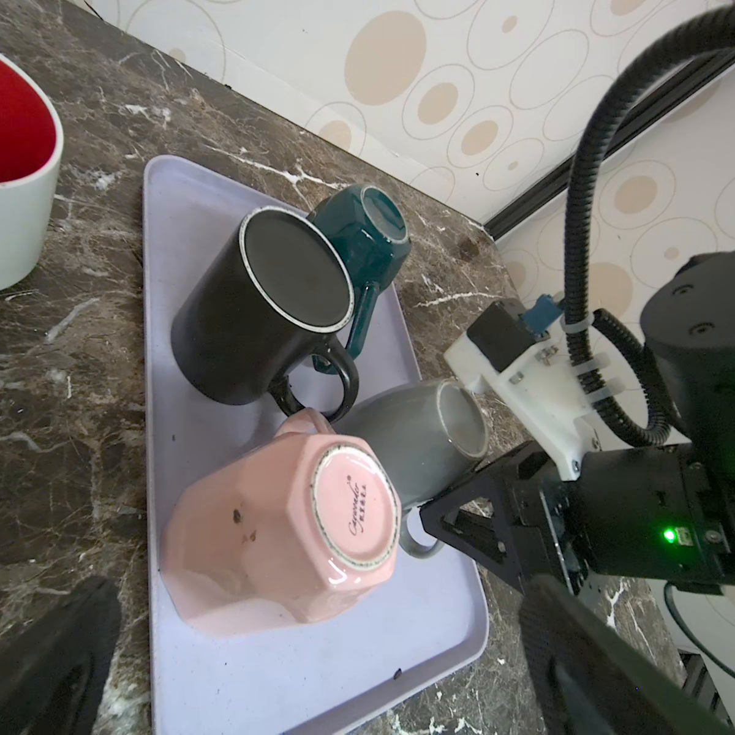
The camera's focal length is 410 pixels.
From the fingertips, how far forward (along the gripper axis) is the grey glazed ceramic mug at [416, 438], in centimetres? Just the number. 14.4
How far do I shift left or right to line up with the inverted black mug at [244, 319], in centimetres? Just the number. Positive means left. +3.6
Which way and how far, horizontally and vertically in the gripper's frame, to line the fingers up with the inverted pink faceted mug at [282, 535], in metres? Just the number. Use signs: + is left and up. (+0.012, -0.033)
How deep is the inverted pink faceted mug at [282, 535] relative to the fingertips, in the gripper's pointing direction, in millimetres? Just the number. 50
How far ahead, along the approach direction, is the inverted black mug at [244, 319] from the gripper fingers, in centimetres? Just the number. 14.5
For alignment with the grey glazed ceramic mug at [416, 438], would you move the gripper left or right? right
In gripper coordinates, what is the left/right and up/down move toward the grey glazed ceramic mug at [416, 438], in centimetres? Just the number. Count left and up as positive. (-6.2, -6.0)
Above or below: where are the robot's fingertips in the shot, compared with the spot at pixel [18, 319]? below
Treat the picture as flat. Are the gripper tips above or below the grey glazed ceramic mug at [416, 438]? below
